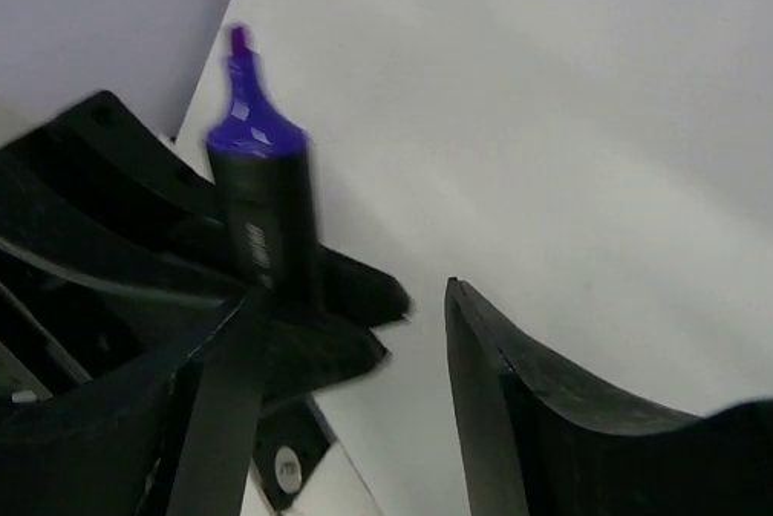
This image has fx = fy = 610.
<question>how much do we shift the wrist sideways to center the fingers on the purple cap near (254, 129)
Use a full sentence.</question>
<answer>The TCP must translate sideways to align with the purple cap near (254, 129), by 2.2 cm left.</answer>
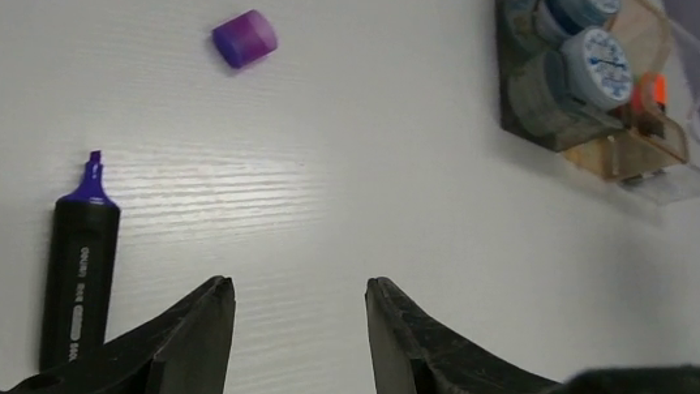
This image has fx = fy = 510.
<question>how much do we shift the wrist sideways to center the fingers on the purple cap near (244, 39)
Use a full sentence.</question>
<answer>The TCP must translate sideways to align with the purple cap near (244, 39), by 3.5 cm left.</answer>
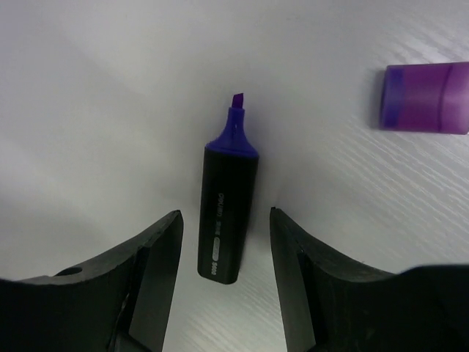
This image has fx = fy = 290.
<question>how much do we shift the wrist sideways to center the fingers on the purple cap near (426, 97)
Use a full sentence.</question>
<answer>The TCP must translate sideways to align with the purple cap near (426, 97), by 7.5 cm right.</answer>
